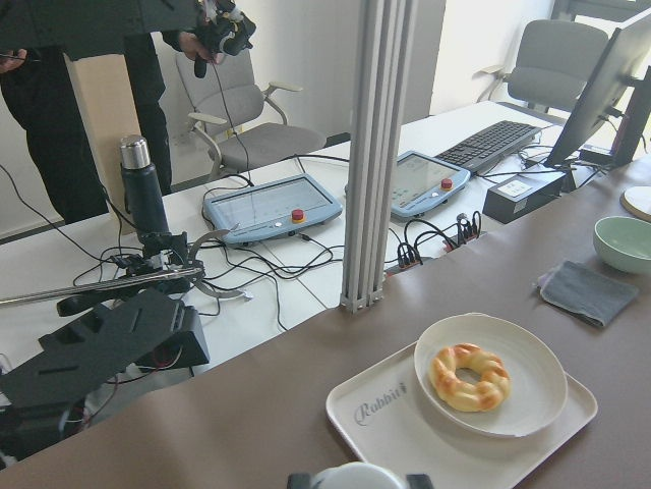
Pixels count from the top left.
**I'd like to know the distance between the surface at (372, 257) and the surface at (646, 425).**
About 41.4 centimetres.

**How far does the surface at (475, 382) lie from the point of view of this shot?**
It's 63.8 centimetres away.

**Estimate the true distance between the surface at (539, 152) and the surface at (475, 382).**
~107.0 centimetres

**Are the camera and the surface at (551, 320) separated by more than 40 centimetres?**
Yes

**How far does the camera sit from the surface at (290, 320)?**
Somewhere near 89.0 centimetres.

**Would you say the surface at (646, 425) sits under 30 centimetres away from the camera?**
No

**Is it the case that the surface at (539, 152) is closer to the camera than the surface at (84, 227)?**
No

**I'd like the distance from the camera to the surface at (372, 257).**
Estimated at 71.4 centimetres.

